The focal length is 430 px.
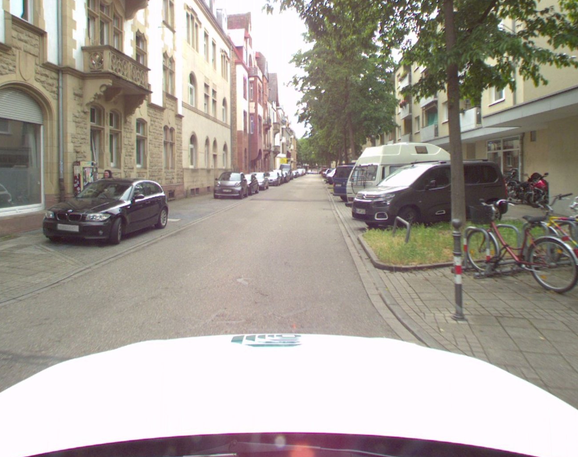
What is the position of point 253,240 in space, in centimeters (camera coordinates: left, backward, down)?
(88, -1027, 25)

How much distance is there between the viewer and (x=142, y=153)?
1840 cm

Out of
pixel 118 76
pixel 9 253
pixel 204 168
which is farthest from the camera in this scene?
pixel 204 168

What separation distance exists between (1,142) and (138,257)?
730cm

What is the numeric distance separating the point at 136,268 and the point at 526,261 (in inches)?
231

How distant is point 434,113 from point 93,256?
105 ft

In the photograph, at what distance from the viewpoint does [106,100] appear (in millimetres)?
14005

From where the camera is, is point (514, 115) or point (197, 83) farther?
point (197, 83)

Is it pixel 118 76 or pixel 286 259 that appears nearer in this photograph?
pixel 286 259

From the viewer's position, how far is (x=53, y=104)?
11531 millimetres

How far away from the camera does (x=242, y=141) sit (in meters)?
42.4

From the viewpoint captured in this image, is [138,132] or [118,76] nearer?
[118,76]

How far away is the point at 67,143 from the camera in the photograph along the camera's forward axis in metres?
12.0

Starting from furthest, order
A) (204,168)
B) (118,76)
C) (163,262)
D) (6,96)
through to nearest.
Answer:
1. (204,168)
2. (118,76)
3. (6,96)
4. (163,262)

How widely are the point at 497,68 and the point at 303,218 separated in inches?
312

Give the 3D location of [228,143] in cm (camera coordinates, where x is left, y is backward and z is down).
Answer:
(527, -3555, -714)

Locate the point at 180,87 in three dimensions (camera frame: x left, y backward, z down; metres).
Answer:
(6.05, -22.61, -7.66)

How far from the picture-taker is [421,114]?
118ft

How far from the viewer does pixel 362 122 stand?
32466mm

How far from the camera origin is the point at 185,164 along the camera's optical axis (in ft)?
78.2

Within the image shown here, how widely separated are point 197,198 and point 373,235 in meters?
16.6

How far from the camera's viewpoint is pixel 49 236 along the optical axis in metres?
9.06

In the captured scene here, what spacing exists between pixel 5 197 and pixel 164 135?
11.1 meters
